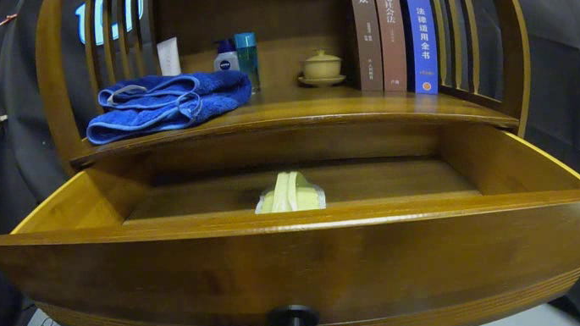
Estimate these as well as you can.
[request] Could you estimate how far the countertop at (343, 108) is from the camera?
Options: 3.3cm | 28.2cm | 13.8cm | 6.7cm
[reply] 28.2cm
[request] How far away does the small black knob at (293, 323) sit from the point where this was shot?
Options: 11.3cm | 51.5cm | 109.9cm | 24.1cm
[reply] 11.3cm
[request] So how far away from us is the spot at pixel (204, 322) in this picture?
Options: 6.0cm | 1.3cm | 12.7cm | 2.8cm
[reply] 12.7cm
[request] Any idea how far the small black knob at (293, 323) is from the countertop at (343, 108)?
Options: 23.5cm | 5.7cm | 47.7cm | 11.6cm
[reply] 23.5cm
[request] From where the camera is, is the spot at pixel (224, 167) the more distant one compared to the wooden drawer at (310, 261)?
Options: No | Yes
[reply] Yes
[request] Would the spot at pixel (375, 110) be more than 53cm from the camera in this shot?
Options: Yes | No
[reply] No
